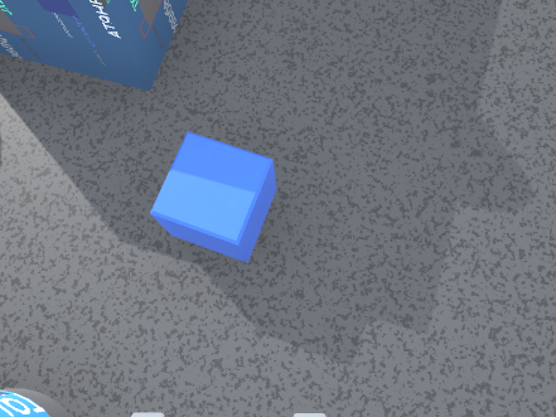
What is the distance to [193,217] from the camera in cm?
17.8

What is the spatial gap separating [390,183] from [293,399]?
0.10 m

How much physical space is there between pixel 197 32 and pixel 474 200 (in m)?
0.15

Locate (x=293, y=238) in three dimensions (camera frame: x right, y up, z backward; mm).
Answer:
(6, -13, -210)

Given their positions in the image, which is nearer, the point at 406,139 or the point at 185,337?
the point at 185,337

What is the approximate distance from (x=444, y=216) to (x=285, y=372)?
91 mm

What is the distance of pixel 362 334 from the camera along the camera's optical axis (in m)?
0.20

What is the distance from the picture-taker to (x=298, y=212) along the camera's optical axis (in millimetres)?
214

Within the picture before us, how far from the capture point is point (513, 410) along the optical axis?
0.19 m

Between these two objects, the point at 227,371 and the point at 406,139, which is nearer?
the point at 227,371

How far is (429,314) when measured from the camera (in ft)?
0.65

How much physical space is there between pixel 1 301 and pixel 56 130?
3.13 inches

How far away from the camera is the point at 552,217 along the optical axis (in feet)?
0.68

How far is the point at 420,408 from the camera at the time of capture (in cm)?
18.8

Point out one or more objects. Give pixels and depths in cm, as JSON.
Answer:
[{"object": "cube", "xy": [216, 195], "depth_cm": 18.0}]

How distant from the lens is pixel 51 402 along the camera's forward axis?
19.0 cm

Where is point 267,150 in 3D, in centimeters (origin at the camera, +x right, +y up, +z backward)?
(-0.4, 2.6, -22.3)
